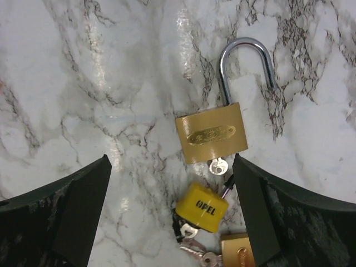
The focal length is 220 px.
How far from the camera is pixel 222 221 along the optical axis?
25.8 centimetres

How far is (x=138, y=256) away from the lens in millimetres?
266

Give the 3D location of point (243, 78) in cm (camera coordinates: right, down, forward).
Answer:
(6.7, -5.8, 22.6)

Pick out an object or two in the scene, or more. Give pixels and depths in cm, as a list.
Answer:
- open steel shackle (224, 74): 22.1 cm
- small silver key (219, 165): 23.5 cm

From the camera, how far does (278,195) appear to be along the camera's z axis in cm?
8.3

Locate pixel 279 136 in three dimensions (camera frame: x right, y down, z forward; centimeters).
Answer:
(11.0, 0.2, 23.9)

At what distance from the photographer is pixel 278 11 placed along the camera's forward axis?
0.213 m

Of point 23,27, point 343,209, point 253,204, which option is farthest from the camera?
point 23,27

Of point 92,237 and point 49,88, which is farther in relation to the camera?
point 49,88

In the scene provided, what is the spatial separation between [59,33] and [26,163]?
14.4cm

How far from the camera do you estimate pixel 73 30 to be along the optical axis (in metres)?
0.214

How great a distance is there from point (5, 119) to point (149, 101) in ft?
0.512

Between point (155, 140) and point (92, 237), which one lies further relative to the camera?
point (155, 140)

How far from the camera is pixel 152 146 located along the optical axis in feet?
0.783

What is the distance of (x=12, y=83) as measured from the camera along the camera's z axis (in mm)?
223

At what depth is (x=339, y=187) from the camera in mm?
252

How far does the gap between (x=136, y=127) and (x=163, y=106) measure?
37 millimetres

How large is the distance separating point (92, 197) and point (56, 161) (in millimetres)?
150
